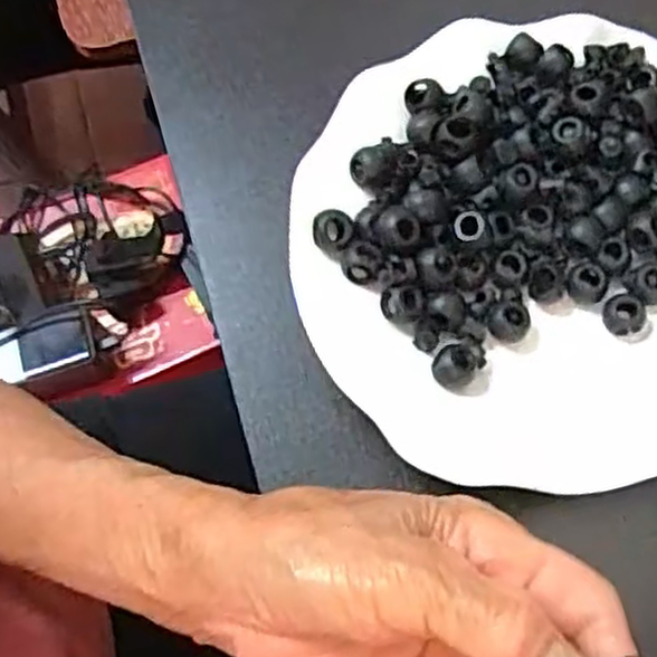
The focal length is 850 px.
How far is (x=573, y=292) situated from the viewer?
12.19 inches

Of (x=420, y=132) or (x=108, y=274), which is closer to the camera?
(x=420, y=132)

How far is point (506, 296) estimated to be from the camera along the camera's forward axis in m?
0.310

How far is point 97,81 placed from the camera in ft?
3.576

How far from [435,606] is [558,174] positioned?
16.9 centimetres

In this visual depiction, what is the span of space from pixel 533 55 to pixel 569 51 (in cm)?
1.4

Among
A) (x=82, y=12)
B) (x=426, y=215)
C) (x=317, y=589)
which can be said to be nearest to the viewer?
(x=317, y=589)

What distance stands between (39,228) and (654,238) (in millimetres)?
631

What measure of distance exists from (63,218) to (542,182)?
1.935 ft

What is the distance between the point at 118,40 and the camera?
643mm

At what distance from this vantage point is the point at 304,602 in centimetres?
23.8

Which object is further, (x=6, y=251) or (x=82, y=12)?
(x=6, y=251)

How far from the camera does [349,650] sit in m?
0.256

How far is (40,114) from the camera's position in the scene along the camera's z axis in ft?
3.713

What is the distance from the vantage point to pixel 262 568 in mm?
244

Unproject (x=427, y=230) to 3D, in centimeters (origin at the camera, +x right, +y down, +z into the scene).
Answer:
(3.6, -3.6, 30.6)

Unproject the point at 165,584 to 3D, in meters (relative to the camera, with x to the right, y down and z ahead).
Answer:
(-0.049, 0.079, 0.270)

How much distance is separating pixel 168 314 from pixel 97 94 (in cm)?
47.4

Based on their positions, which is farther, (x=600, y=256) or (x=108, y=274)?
(x=108, y=274)

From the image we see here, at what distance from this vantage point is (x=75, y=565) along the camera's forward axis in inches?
11.73

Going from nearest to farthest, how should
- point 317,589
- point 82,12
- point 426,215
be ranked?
point 317,589 → point 426,215 → point 82,12

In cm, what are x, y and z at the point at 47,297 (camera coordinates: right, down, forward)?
(-23.2, -2.6, 73.3)

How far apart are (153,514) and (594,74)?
22.6 cm
